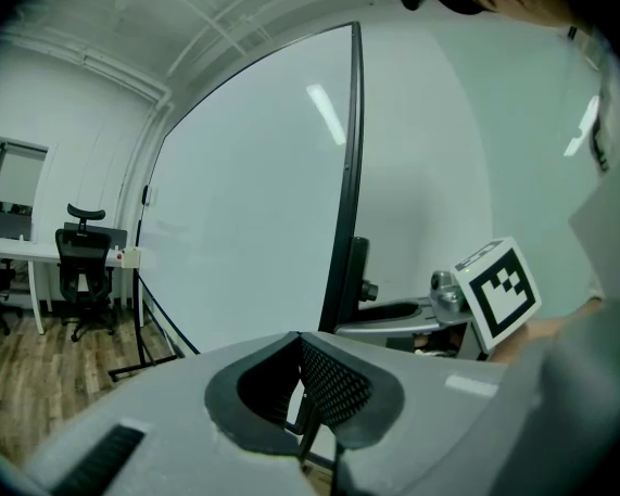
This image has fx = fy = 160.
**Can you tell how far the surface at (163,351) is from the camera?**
1014 millimetres.

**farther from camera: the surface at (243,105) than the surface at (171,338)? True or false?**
False.

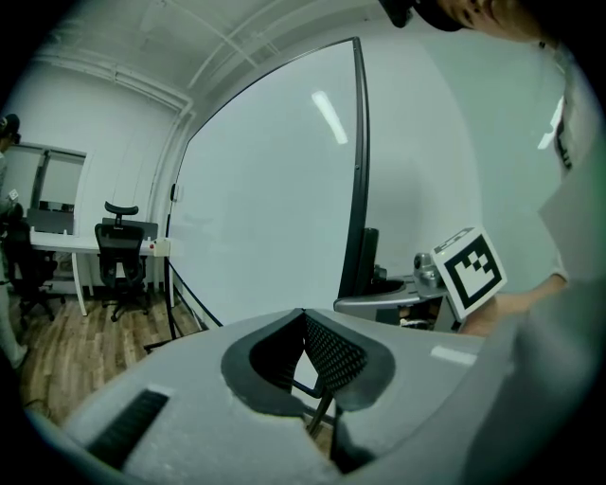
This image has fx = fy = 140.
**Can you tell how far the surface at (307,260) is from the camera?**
255 millimetres.

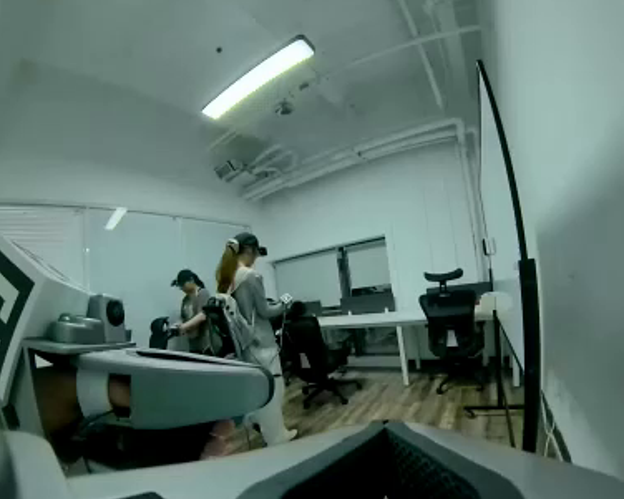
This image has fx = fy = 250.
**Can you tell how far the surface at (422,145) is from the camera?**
2939 millimetres.

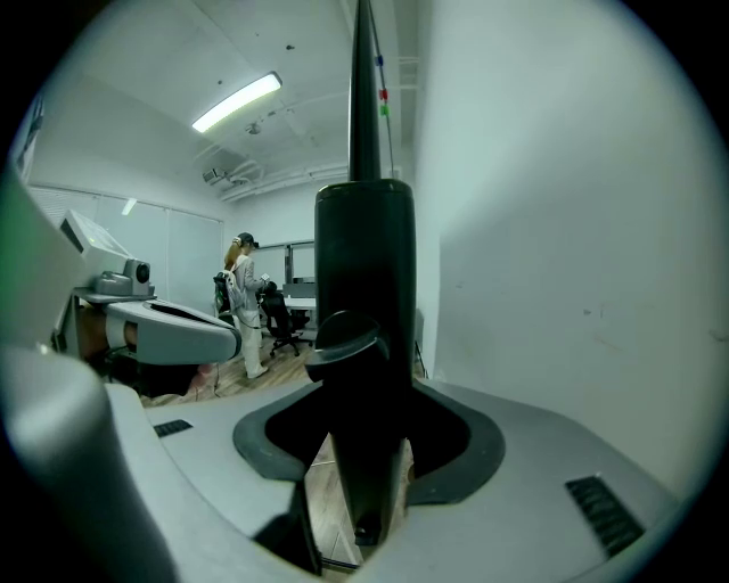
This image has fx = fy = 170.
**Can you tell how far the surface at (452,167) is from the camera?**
854 millimetres.

